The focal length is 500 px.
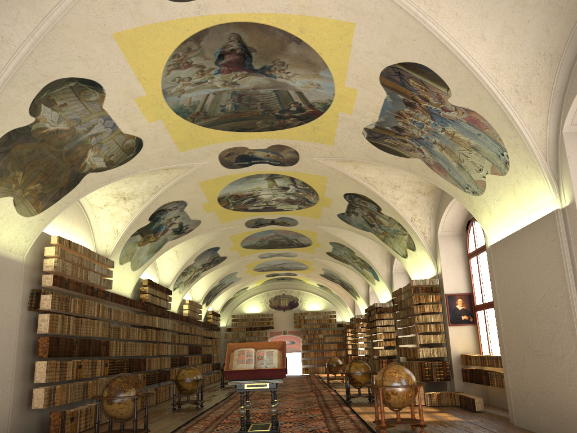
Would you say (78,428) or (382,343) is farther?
(382,343)

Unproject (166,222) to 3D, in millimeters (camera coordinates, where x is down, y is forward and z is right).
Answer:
(-148, 18199, -4444)

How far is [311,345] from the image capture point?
39.7 metres

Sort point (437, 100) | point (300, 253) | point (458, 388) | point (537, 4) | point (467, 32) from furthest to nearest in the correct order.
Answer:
point (300, 253), point (458, 388), point (437, 100), point (467, 32), point (537, 4)

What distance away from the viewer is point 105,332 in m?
15.3

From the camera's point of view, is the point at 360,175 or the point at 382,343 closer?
the point at 360,175

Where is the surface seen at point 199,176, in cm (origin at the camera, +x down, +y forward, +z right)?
(-158, 1583, -281)

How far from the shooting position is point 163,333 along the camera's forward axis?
72.4 feet

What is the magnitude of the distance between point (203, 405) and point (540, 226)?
41.7 ft

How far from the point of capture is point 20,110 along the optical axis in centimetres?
920

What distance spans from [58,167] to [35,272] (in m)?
3.02

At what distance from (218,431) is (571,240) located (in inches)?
331

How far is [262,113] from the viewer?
12.4 metres

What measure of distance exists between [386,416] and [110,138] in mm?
9824

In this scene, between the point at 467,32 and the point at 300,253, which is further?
the point at 300,253

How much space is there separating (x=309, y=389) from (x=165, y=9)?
18919mm

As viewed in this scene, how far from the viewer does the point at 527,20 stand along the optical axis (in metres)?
7.81

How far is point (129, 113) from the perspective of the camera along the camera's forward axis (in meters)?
11.1

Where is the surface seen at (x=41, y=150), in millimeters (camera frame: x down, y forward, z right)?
(-1594, 10449, -5168)

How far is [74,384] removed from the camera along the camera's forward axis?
13001 mm

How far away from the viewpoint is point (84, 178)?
1239cm

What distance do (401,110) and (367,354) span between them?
24.7 meters

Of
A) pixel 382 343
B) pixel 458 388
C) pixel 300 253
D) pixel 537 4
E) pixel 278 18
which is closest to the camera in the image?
pixel 537 4
